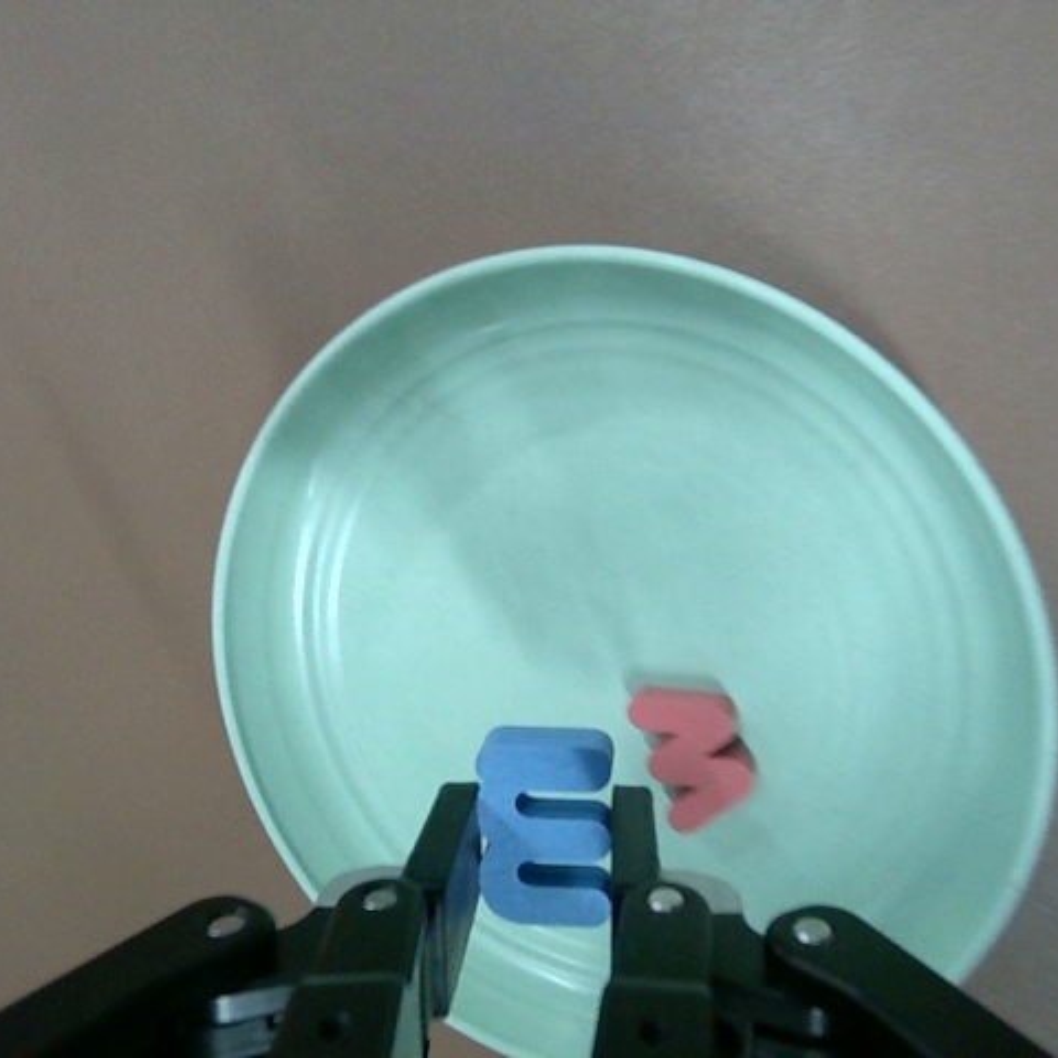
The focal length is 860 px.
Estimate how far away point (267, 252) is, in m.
0.231
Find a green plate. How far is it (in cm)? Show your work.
Location: (578, 474)
Edges: (223, 537), (1049, 647)
Apparent size = √((1049 − 223)² + (647 − 537)²) = 833 px
Physical size ≈ 18.9 cm
Distance from the camera = focal length × physical size / apparent size = 860 × 18.9 / 833 = 19.5 cm
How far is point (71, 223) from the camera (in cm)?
25.0
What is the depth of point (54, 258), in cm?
25.4
